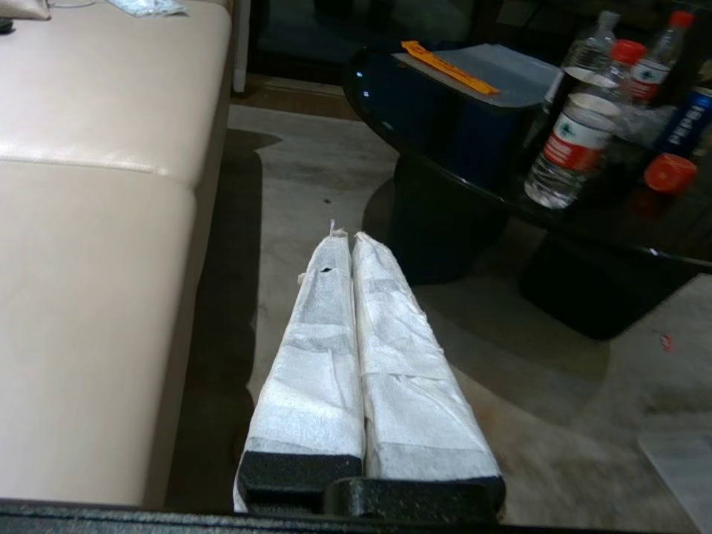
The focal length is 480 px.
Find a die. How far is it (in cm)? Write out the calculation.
Position in the image: (670, 172)
Edges: (654, 159), (684, 187)
Apparent span = sqrt((684 - 654)^2 + (187 - 159)^2) = 41 px
Real span ≈ 6.4 cm
Distance = focal length * real span / apparent span = 480 * 6.4 / 41 = 74.9 cm
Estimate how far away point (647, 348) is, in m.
1.123
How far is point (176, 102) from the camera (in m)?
0.744
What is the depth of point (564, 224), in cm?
64.4
